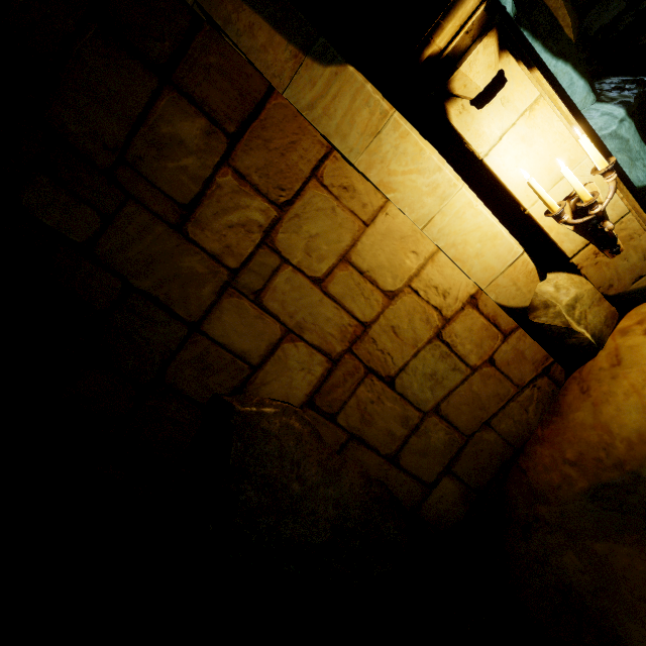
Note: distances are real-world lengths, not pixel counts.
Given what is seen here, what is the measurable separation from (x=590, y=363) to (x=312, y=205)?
265 centimetres

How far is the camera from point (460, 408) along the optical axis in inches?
116

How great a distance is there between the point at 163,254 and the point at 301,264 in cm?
98

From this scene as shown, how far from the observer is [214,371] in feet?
8.14

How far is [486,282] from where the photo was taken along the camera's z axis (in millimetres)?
2572

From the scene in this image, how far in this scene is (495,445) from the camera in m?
3.10

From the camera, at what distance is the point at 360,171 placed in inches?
88.8

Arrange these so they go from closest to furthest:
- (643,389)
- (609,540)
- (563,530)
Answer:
(643,389) < (609,540) < (563,530)

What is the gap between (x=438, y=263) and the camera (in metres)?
2.51

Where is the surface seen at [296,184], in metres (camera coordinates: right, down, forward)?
(-0.19, -0.97, 2.26)

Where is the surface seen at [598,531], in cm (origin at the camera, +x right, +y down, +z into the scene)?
(222, 168, 261)

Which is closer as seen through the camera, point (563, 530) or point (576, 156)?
point (576, 156)

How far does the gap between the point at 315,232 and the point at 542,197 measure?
152 centimetres

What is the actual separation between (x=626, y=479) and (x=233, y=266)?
3310 mm

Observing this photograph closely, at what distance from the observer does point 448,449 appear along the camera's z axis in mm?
3023

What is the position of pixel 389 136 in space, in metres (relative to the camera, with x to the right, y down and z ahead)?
(0.44, -1.25, 2.17)

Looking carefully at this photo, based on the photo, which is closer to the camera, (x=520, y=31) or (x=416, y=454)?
(x=520, y=31)

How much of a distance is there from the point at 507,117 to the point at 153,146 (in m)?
2.31

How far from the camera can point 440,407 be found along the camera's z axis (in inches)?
115

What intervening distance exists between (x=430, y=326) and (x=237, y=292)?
1.57 m

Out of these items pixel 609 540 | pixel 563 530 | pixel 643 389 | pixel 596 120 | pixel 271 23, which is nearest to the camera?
pixel 271 23

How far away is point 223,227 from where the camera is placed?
2309mm
